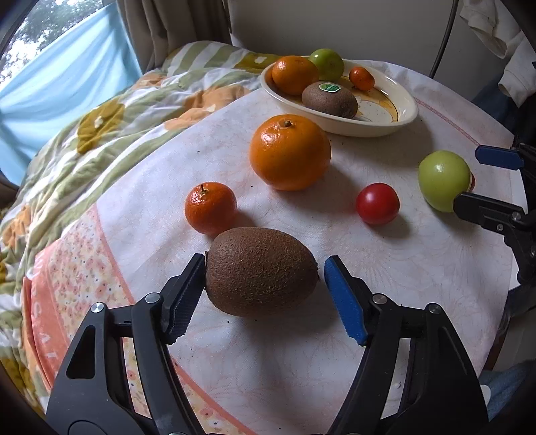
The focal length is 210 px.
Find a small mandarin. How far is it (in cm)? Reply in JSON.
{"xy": [210, 207], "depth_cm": 12.6}
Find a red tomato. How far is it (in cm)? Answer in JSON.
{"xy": [378, 203], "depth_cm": 12.5}
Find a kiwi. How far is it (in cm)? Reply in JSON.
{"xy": [261, 271], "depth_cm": 9.0}
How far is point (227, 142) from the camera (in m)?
0.198
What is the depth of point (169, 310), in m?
0.066
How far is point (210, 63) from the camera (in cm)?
75.4
